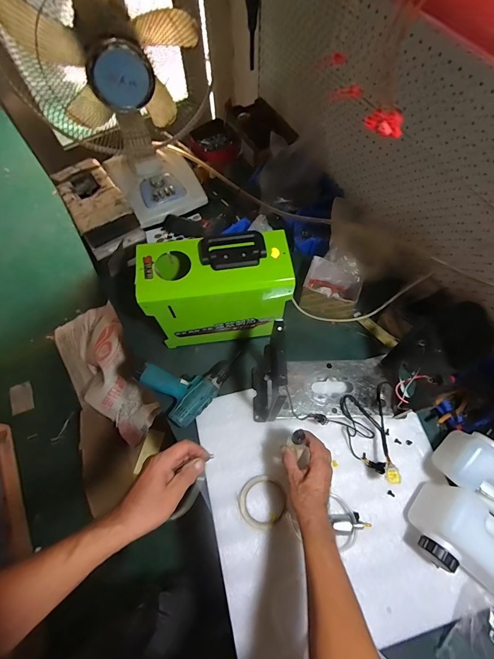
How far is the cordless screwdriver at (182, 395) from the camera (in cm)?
74.5
